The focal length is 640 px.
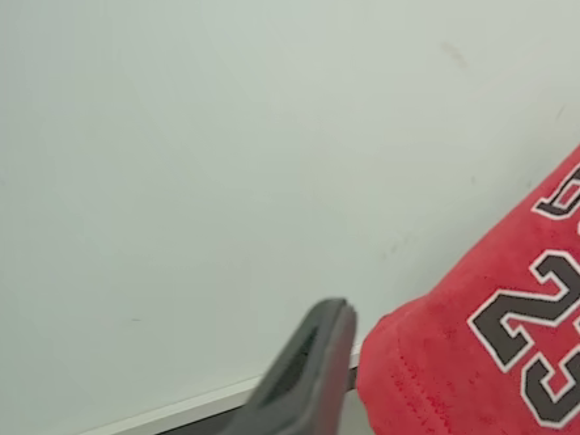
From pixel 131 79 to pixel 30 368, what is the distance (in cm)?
30.0

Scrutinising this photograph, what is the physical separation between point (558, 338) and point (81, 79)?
1.708ft

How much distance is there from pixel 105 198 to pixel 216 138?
0.363ft

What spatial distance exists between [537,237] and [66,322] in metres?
0.603

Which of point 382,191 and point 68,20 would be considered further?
point 382,191

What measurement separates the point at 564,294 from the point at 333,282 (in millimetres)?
633

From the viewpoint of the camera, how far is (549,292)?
13.7 cm

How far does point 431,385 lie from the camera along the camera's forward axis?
0.146m

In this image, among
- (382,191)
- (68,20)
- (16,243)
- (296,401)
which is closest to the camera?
(296,401)

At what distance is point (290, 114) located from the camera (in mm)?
653

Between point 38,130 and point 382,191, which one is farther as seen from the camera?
point 382,191

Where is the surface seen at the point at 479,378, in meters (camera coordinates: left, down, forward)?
(-0.043, 0.037, 0.140)

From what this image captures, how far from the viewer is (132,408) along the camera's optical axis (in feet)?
2.464

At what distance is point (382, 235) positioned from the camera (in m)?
0.758

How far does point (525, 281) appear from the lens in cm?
14.1

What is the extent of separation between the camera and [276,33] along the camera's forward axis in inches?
24.18

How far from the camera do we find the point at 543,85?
73.7cm

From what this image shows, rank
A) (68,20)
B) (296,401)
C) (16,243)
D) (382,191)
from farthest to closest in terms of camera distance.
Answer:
1. (382,191)
2. (16,243)
3. (68,20)
4. (296,401)

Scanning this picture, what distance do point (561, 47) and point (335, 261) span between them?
0.367m

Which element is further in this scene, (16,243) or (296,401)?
(16,243)

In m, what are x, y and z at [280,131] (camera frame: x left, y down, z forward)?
(0.006, -0.083, 0.659)

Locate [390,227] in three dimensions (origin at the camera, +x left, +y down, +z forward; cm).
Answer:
(-11.8, 1.1, 75.6)

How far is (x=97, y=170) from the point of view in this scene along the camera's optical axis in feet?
2.036
